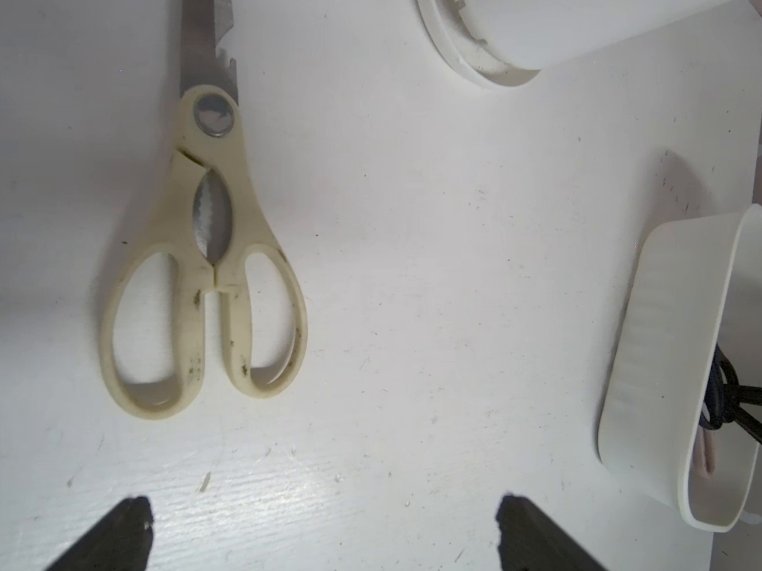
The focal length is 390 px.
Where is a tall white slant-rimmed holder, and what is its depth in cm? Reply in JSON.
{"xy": [707, 297], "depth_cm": 28.8}
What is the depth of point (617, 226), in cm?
33.3
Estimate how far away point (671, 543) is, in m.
0.442
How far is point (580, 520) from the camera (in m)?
0.335
